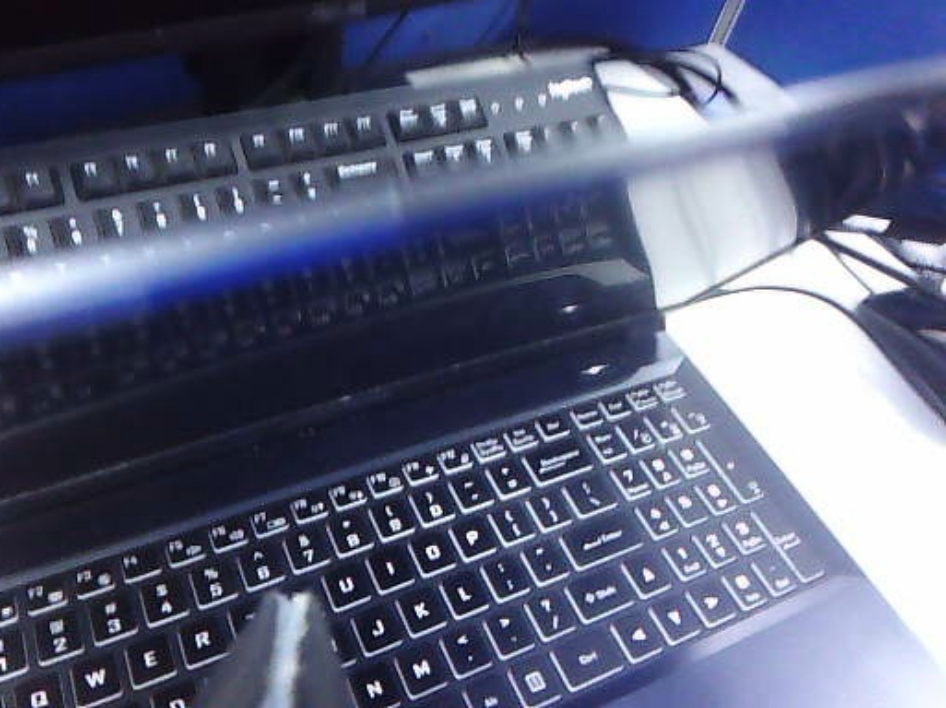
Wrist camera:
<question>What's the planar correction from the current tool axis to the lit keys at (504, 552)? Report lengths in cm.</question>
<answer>right by 6.1 and down by 18.3</answer>
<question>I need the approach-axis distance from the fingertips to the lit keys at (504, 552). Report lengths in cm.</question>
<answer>17.5</answer>
